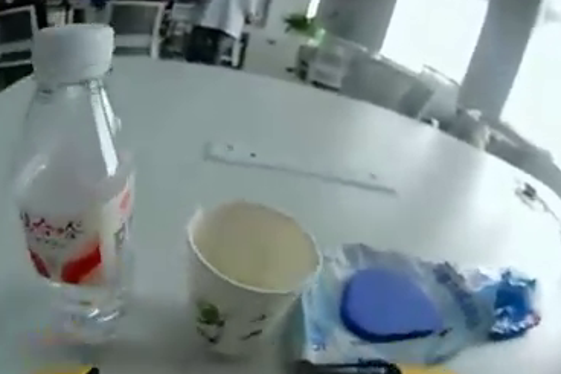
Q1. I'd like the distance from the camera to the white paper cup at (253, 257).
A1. about 8.1 inches

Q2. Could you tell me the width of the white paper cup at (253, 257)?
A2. about 2.6 inches

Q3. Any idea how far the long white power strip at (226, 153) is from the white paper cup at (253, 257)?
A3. about 9.8 inches

